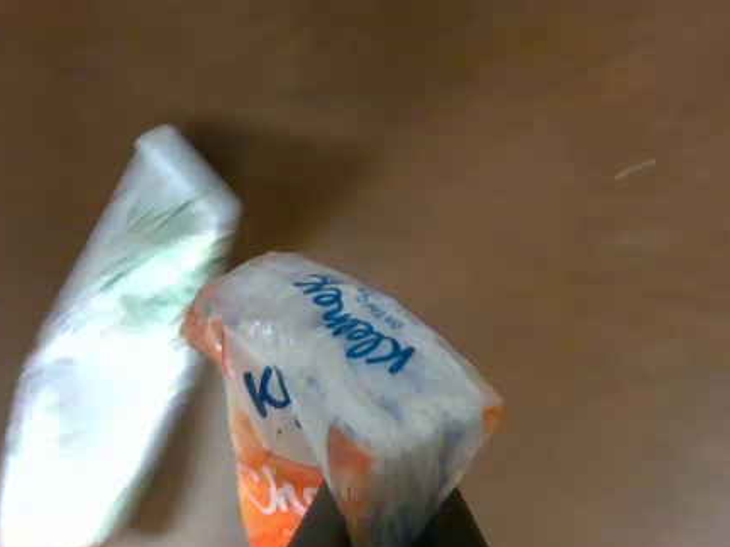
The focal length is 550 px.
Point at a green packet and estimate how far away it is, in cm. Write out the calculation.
Pixel: (110, 366)
Endpoints: (37, 341), (178, 407)
Span in the image = √((178 - 37)² + (407 - 341)²) = 156 px
Physical span ≈ 6.4 cm
Depth = focal length × physical span / span in the image = 550 × 6.4 / 156 = 22.6 cm
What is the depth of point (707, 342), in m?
0.163
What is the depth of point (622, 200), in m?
0.168
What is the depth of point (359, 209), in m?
0.205
